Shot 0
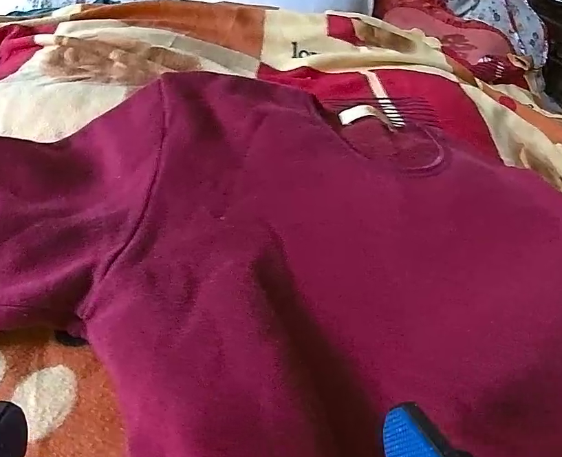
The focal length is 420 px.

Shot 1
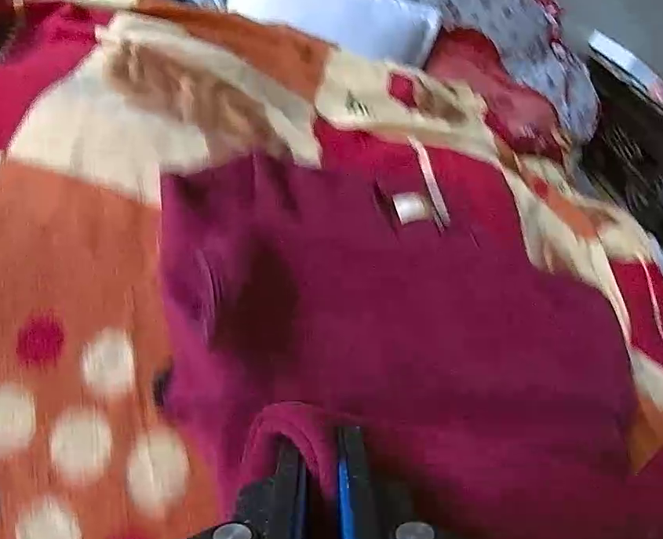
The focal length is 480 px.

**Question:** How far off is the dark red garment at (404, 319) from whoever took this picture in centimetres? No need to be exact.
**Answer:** 31

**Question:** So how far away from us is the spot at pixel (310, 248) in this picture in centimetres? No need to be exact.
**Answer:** 31

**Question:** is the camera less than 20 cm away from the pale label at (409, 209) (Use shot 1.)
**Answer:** no

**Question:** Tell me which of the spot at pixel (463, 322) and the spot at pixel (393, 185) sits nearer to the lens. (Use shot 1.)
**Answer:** spot at pixel (463, 322)

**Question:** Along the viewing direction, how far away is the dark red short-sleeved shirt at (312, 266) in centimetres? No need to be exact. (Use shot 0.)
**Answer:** 21

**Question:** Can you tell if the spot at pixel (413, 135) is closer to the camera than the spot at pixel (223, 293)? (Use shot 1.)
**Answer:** no

